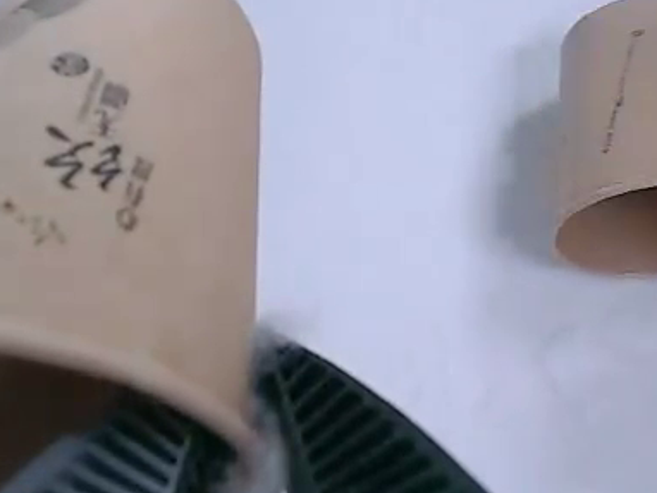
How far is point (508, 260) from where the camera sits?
0.31 m

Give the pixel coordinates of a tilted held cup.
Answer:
(38,263)

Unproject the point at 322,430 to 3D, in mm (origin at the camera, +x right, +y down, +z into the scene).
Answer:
(-1, 30, 128)

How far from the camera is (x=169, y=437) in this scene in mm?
120

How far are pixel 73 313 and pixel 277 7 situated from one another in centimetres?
28.5

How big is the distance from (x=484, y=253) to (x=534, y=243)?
1.9 centimetres

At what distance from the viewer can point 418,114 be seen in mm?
333

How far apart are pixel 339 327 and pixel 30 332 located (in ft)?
0.72

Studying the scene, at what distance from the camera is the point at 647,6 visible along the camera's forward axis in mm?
273

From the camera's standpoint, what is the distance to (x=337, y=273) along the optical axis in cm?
32.3

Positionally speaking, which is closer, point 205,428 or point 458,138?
point 205,428

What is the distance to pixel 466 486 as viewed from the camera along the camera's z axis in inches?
4.52

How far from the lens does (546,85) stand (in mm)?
323

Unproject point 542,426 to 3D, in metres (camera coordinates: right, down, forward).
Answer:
(0.076, 0.064, 0.290)

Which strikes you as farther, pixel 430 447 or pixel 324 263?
pixel 324 263

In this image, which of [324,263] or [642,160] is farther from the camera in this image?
[324,263]

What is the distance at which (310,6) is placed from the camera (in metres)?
0.36
